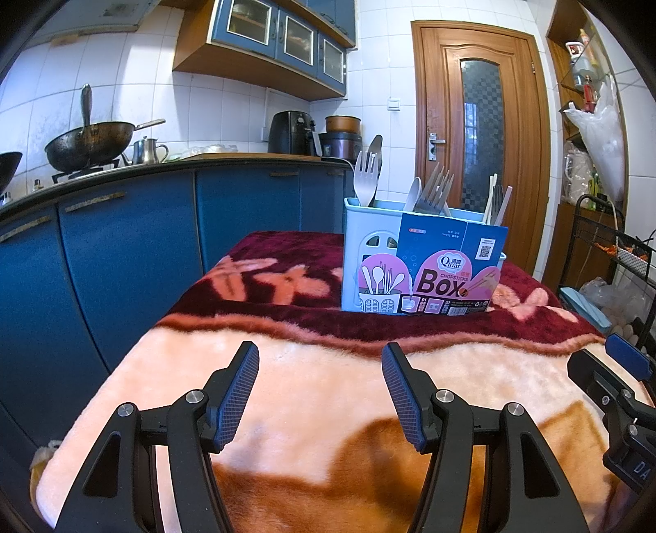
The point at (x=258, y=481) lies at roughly 10 cm from the camera.
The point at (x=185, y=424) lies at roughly 6 cm from the camera.
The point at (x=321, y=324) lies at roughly 24 cm from the camera.
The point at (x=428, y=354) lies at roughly 20 cm from the camera.
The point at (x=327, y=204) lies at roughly 118 cm from the camera.
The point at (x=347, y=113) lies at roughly 146 cm from the camera.
